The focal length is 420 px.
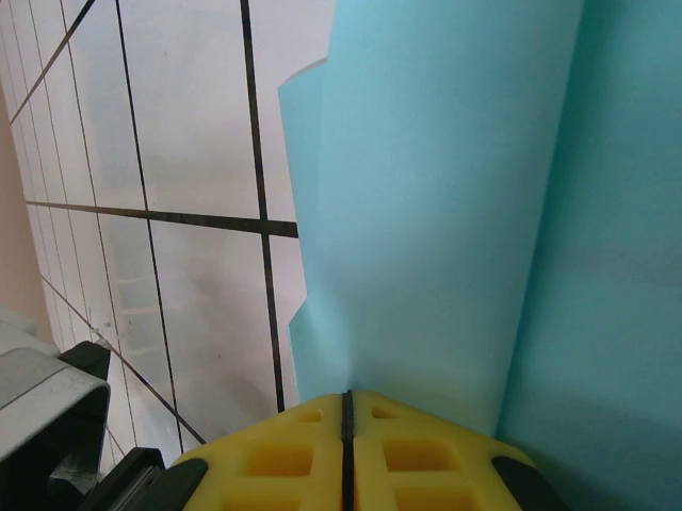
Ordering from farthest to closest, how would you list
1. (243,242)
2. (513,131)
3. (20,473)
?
(243,242) → (20,473) → (513,131)

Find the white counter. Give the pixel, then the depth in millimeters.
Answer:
(182, 128), 144 millimeters

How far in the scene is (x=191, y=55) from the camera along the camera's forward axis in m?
0.13

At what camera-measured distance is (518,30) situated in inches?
2.21

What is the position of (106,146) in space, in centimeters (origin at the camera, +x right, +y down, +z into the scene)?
(-12.4, -6.0, 22.1)

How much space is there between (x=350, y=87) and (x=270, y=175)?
1.44 inches

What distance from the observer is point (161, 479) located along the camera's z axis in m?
0.06

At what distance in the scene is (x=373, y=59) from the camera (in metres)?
0.07

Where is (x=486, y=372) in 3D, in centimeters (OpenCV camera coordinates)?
(2.4, 1.9, 7.0)

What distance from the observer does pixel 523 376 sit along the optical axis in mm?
66

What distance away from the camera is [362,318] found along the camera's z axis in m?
0.09

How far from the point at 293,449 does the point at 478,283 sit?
4.1cm

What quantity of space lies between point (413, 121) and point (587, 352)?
0.146 ft

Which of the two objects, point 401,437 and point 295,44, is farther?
point 295,44

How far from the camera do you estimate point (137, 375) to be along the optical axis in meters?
0.26

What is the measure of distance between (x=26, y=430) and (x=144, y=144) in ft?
0.42

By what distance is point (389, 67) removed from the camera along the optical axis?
0.239 feet

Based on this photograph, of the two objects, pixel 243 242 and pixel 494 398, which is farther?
pixel 243 242
